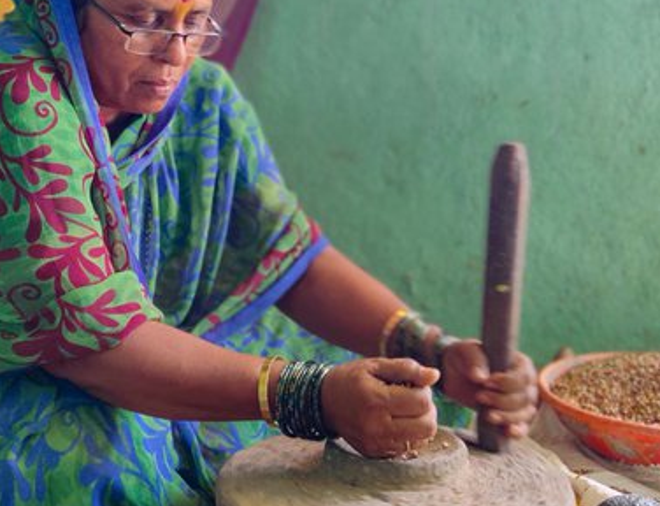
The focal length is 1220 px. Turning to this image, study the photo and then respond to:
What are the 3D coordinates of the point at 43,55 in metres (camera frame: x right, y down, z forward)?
(-0.46, -0.32, 1.93)

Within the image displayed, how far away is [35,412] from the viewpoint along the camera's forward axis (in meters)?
1.92

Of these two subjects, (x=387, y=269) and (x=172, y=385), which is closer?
(x=172, y=385)

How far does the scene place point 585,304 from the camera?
3.15 m

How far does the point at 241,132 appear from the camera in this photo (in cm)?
230

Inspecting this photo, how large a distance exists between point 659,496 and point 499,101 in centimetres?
115

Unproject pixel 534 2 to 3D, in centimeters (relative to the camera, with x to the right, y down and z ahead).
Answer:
(51, -63, 305)

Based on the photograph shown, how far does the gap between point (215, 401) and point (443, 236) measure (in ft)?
4.88

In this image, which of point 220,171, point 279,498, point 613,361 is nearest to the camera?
point 279,498

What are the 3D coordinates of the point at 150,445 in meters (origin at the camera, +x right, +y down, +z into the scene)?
(-0.29, 0.31, 1.98)

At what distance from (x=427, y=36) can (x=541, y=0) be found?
0.99 ft

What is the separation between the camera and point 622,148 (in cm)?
304

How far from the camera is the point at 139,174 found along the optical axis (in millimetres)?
2147

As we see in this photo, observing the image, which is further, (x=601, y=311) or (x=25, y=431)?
(x=601, y=311)

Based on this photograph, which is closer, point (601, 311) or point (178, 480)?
point (178, 480)

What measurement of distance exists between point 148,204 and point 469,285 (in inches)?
49.5

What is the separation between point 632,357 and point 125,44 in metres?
1.47

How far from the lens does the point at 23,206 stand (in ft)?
5.90

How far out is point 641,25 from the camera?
2.98 meters

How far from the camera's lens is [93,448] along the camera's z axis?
6.21 ft

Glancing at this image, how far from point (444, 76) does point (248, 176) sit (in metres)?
0.99

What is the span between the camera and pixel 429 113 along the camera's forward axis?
3.18 meters

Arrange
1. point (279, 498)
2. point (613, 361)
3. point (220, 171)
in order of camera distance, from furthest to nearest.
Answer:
point (613, 361)
point (220, 171)
point (279, 498)
